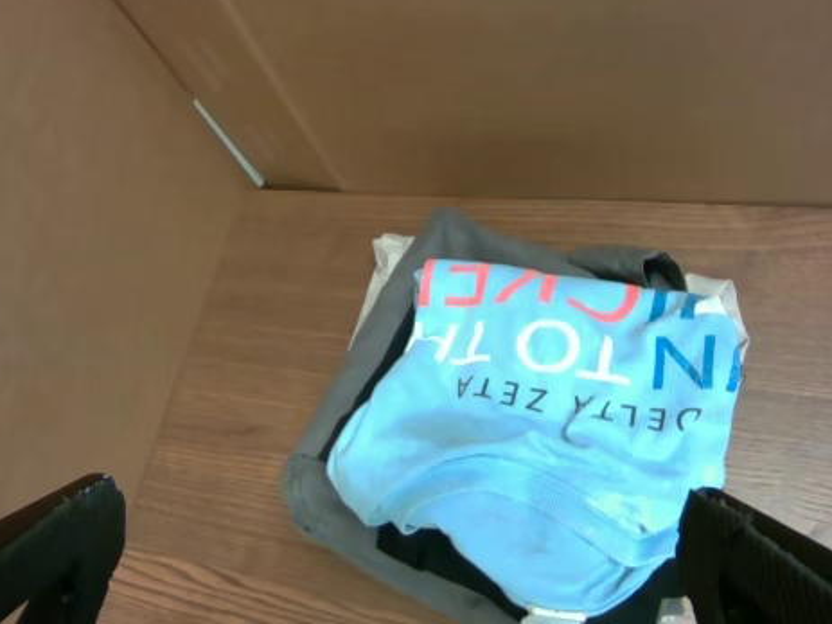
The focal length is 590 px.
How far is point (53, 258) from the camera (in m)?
0.44
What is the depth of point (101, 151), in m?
0.46
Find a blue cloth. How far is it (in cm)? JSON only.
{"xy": [532, 441], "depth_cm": 32.8}
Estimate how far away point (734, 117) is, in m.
0.41
